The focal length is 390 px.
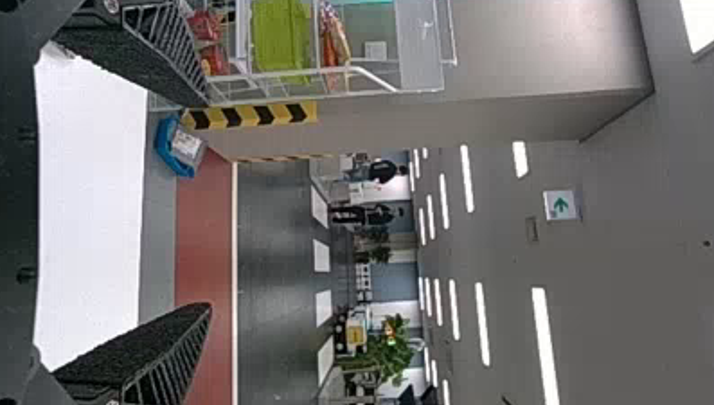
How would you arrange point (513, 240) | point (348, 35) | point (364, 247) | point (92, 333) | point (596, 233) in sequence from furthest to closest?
point (364, 247)
point (513, 240)
point (596, 233)
point (348, 35)
point (92, 333)

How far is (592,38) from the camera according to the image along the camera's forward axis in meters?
2.205

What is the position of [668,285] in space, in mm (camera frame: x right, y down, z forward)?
(1743, 464, 2125)

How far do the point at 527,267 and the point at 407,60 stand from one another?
318.5cm

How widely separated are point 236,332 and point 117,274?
2762mm

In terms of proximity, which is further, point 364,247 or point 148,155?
point 364,247

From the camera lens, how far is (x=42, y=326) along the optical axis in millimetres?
354

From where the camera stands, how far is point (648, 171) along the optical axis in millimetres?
2232

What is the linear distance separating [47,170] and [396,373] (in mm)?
9027

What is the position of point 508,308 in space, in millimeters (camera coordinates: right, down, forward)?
(1929, 1355, 4918)

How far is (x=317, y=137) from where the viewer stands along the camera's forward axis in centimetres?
262.2

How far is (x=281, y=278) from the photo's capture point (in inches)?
175.54

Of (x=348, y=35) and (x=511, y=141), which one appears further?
(x=511, y=141)

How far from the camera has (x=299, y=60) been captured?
1.599m

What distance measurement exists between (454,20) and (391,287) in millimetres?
8551

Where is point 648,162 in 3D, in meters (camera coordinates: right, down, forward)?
(1.707, -0.232, 2.228)

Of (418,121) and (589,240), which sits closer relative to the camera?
(418,121)

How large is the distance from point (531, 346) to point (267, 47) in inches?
161.05

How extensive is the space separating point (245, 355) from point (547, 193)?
2.719 metres

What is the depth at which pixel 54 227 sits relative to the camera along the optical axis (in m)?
0.375

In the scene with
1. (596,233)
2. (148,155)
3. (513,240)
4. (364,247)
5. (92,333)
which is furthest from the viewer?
(364,247)

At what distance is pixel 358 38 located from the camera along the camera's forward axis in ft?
7.572

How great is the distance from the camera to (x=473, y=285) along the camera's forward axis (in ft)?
21.073
